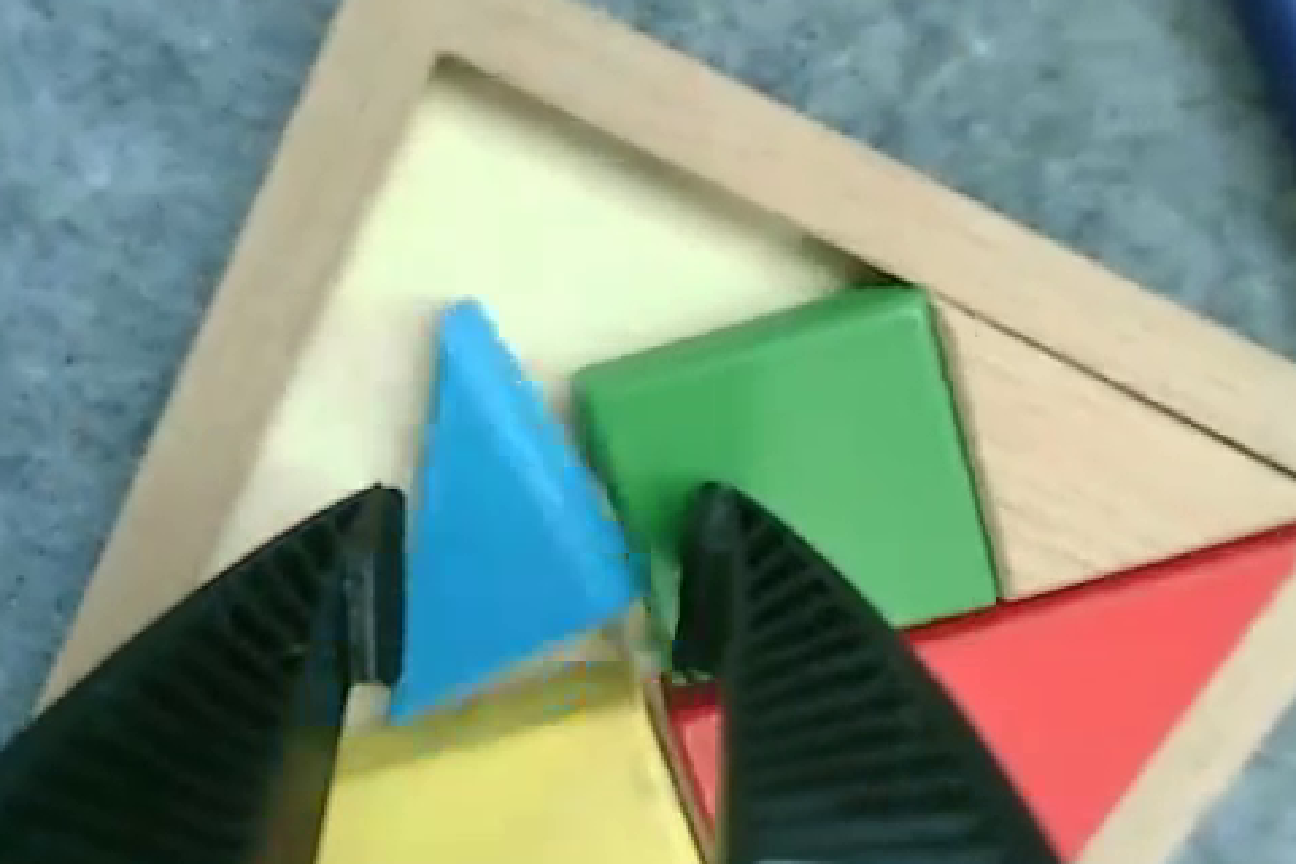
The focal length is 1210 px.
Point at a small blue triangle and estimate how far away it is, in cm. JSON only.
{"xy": [498, 511], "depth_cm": 12.3}
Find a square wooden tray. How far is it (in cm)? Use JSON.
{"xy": [271, 268], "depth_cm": 12.0}
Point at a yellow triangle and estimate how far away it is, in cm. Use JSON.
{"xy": [498, 822], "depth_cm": 13.4}
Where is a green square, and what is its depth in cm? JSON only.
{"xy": [795, 441], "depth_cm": 12.1}
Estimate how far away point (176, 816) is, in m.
0.082
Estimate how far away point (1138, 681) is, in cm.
12.7
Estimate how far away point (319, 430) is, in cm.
13.0
